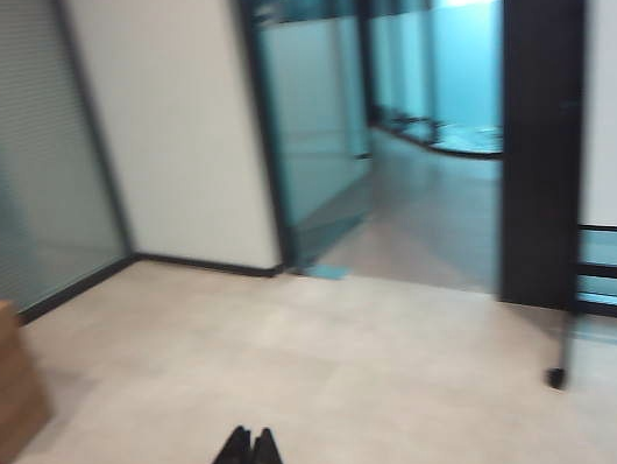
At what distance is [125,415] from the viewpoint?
179.9 centimetres

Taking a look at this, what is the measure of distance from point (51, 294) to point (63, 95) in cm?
100.0

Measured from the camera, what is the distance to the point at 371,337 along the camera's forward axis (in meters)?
2.080

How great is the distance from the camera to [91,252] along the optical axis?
288.4cm

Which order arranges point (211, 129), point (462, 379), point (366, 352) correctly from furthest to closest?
point (211, 129)
point (366, 352)
point (462, 379)

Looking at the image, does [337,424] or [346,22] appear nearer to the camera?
[337,424]

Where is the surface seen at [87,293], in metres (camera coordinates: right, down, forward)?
(-1.165, 0.323, 2.791)

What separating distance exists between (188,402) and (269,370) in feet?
1.022

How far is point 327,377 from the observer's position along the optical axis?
6.146 ft

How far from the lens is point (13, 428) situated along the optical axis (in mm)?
1658

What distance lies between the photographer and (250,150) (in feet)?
8.105

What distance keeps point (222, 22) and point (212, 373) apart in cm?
144.7

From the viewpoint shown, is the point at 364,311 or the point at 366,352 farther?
the point at 364,311

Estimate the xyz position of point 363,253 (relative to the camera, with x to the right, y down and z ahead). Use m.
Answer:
(0.301, 0.117, 2.876)

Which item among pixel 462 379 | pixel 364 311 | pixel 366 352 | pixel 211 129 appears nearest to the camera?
pixel 462 379

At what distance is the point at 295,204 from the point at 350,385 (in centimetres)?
109.3

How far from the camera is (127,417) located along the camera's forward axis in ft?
5.854

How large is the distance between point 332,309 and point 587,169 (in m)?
1.144

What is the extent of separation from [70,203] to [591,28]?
240.5 centimetres

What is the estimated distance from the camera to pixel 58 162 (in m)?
2.666

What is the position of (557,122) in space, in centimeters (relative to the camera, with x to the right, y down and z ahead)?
(86.9, -38.0, 187.7)

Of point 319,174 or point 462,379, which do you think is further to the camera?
point 319,174

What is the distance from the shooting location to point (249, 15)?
7.340 feet
